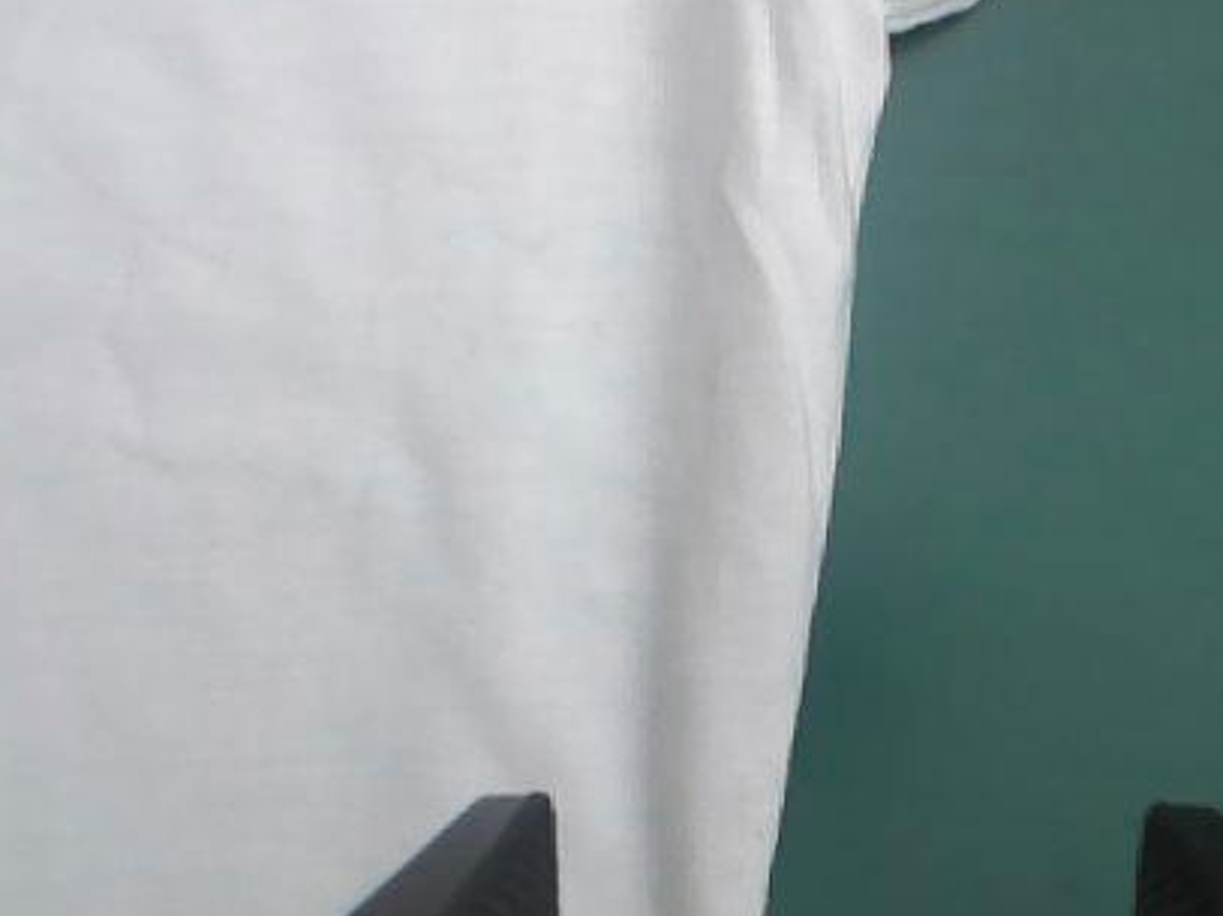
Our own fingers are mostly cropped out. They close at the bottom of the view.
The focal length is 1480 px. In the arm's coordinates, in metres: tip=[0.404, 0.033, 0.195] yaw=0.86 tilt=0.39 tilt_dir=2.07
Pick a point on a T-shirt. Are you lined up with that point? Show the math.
T-shirt: pixel (365, 232)
Where the gripper would land: (740, 726)
Gap right in the picture ≈ -0.056 m
Gap up in the picture ≈ 0.072 m
Picture right, in the arm's axes = (cos(yaw), sin(yaw)) = (cos(0.86), sin(0.86)) = (0.652, 0.758)
Picture up, in the arm's axes = (-sin(yaw), cos(yaw)) = (-0.758, 0.652)
Move = gap right * picture right + gap up * picture up = -0.056 * (0.652, 0.758) + 0.072 * (-0.758, 0.652) = (-0.091, 0.004) m
Goal = tip + move = (0.404, 0.033) + (-0.091, 0.004) = (0.313, 0.037) m
Length of the move = sqrt((-0.091)^2 + 0.004^2) = 0.091 m
Lined up (within 0.02 m)? 0.091 >= 0.02, so no
